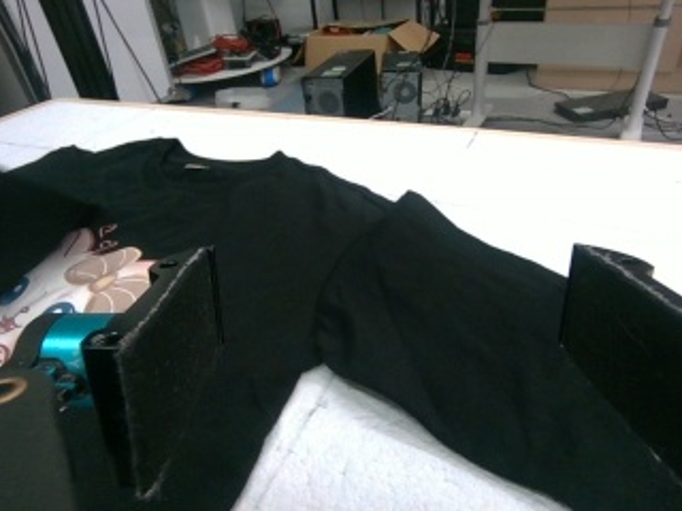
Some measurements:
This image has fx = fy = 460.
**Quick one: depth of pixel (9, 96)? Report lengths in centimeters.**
175.0 centimeters

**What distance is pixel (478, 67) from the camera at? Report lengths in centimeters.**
186.2 centimeters

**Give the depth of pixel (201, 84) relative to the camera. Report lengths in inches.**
114.0 inches

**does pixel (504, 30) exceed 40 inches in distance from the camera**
yes

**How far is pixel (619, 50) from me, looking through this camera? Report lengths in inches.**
66.4 inches

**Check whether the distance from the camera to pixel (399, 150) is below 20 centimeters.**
no

